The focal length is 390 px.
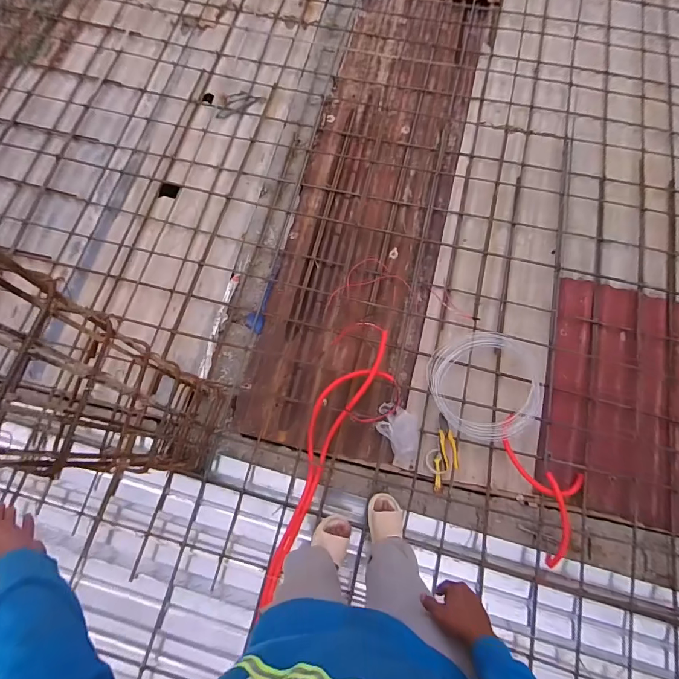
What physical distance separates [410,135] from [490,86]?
530 mm

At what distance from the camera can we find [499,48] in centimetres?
206.4

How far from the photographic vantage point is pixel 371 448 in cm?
148.9

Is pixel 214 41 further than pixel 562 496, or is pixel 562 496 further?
pixel 214 41

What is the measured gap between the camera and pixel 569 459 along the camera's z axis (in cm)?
146.0

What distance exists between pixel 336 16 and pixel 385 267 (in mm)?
1499

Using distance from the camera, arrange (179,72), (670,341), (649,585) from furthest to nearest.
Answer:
(179,72), (670,341), (649,585)

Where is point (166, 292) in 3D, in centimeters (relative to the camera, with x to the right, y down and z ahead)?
(-73.8, -20.0, 168.3)

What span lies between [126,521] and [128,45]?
2.259 meters

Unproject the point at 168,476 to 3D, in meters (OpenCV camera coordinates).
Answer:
(-0.630, 0.507, 1.456)

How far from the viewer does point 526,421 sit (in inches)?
56.56

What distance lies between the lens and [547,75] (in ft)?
6.573

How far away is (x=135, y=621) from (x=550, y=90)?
2.893 meters

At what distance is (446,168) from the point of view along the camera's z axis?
186.6 cm

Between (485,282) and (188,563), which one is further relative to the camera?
(485,282)

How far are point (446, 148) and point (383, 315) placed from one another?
0.913 metres

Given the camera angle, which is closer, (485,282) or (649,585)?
(649,585)

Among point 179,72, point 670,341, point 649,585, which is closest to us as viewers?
point 649,585

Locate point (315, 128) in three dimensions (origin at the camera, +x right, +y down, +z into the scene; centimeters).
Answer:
(-11.9, -102.7, 192.4)

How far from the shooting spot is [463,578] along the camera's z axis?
1.300 meters

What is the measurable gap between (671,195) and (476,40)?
1.247 metres

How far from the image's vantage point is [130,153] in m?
1.857

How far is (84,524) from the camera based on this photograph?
4.693 feet
